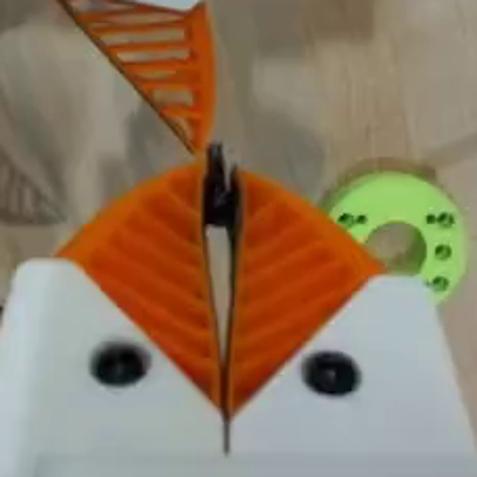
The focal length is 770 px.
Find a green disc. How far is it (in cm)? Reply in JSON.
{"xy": [383, 199], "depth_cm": 43.1}
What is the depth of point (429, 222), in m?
0.439
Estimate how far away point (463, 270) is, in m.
0.444
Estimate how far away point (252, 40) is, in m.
0.423
